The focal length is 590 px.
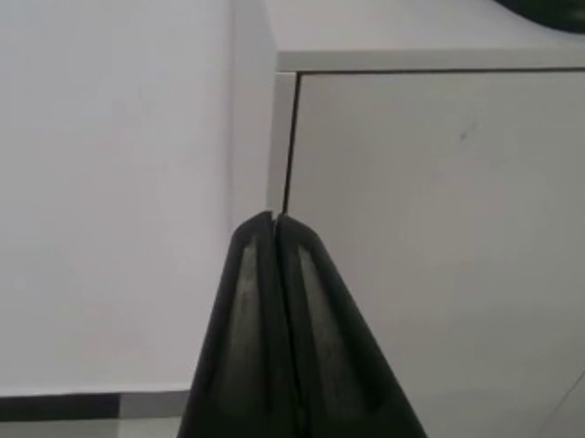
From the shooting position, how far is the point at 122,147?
56.2 cm

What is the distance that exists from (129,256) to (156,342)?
0.527 ft

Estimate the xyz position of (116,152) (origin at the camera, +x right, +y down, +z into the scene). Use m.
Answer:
(-0.174, -0.065, 0.565)

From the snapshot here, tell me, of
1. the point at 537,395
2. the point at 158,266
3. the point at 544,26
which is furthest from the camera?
the point at 158,266

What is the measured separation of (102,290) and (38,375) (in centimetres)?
19.7

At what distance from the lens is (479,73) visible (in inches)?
10.46

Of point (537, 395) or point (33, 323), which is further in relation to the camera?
point (33, 323)

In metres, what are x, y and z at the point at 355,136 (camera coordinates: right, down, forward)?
(0.027, -0.037, 0.273)

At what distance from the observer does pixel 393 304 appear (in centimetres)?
35.7

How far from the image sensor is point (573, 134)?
29.7 cm

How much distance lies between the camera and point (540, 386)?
17.63 inches

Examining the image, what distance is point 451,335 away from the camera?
1.275ft

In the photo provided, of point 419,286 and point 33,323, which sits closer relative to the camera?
point 419,286

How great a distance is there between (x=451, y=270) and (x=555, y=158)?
81mm

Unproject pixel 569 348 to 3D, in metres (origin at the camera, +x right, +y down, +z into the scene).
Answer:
(0.187, 0.089, 0.420)

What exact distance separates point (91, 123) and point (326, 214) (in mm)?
331

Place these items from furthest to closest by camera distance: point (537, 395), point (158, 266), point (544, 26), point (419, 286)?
point (158, 266) > point (537, 395) > point (419, 286) > point (544, 26)

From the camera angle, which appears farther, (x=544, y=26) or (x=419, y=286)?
(x=419, y=286)

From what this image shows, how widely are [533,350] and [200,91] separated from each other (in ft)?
1.133

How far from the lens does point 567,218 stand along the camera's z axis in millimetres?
334

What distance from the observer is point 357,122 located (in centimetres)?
26.9

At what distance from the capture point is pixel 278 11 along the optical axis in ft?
0.872

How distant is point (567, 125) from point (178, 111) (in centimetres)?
35.2
